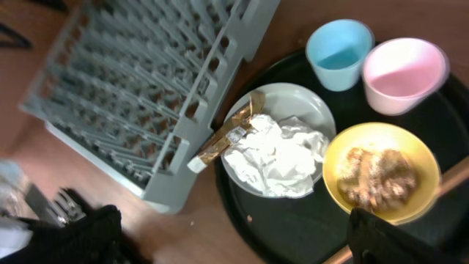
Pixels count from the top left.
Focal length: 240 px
**Question:** Is 10 centimetres of forward travel too little to carry the fingertips to the point where they line up with the yellow bowl seen at (382, 135)? Format: JSON
**Answer:** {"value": true}

**Question:** Is the yellow bowl seen at (382, 135) to the left of the fingers? Format: JSON
**Answer:** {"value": false}

**Question:** To place the pink cup seen at (406, 66) at the round black tray seen at (294, 233), which direction across the image would it travel, left or right? Format: JSON
**Answer:** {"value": "left"}

**Question:** Is the blue cup seen at (341, 42) left or right of the fingertips from this viewpoint? Format: JSON
**Answer:** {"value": "right"}

